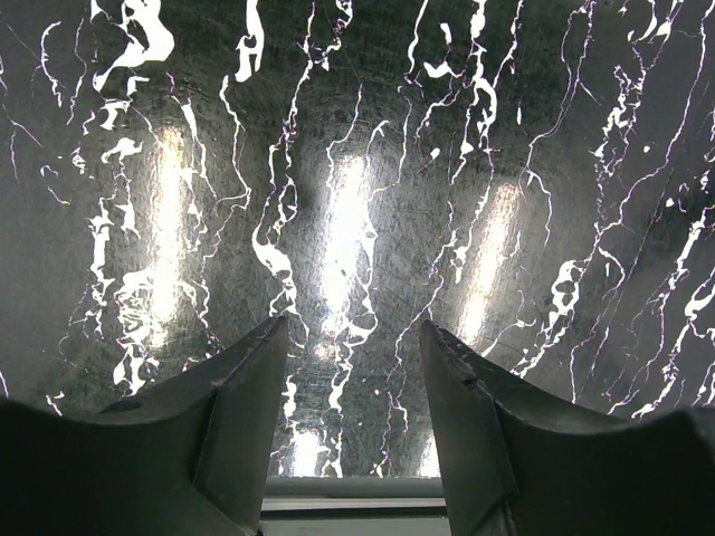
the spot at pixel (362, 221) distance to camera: 11.0 inches
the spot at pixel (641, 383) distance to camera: 14.8 inches
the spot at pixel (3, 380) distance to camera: 10.6 inches
